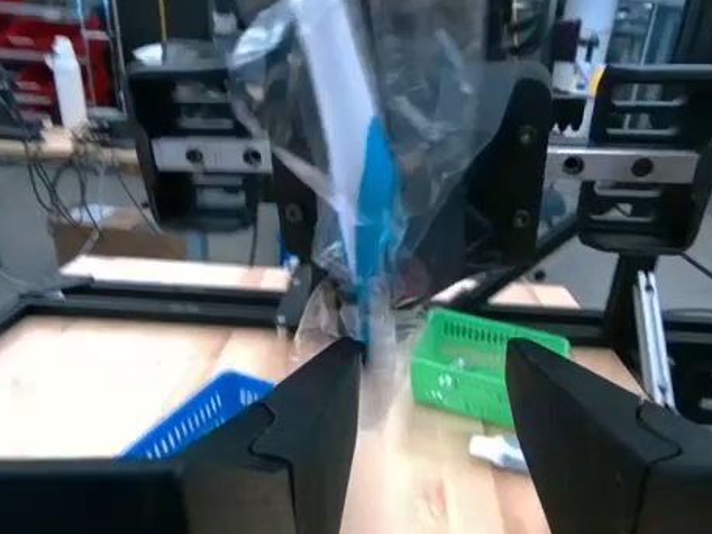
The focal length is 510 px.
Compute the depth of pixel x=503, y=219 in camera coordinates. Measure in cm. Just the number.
14.9
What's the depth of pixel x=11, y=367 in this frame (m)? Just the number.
0.525
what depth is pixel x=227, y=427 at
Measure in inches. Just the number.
2.7
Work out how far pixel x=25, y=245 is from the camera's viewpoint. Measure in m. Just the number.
2.905
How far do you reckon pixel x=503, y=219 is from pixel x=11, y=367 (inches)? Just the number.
21.8
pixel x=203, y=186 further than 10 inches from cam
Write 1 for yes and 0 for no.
0
